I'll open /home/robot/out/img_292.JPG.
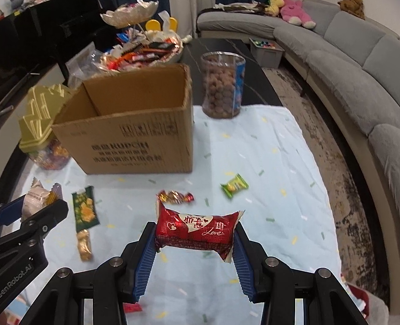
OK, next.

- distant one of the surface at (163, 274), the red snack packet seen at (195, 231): The surface at (163, 274).
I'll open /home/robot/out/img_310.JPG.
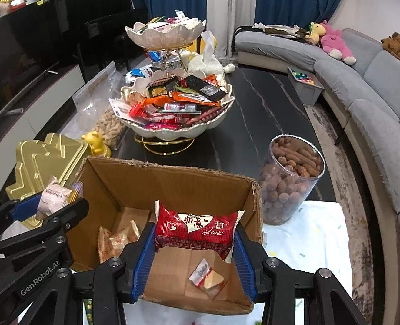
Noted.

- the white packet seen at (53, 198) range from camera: 5 inches.
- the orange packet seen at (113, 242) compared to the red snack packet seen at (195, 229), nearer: The red snack packet.
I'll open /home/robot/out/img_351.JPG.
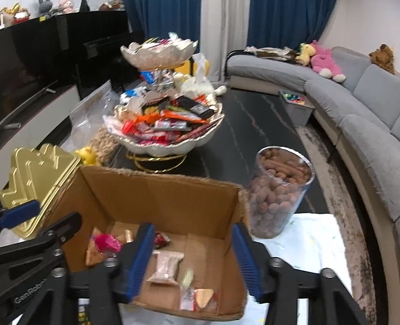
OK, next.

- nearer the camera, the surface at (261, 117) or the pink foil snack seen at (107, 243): The pink foil snack seen at (107, 243).
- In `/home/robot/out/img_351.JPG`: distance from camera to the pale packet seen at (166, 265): 10 inches.
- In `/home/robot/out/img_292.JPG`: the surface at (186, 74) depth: 12 inches.
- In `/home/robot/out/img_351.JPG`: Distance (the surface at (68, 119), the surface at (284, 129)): 60 inches.
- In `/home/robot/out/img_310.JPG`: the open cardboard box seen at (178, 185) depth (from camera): 9 inches.
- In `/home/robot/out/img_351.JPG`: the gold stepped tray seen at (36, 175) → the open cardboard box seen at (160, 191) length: 9 inches.
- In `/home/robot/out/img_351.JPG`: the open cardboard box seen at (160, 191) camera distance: 9 inches.
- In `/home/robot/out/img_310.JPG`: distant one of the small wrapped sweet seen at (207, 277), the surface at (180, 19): The surface at (180, 19).
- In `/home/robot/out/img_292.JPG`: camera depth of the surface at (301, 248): 10 inches.
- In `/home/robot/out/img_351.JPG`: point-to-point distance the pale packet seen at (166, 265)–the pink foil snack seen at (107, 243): 4 inches.
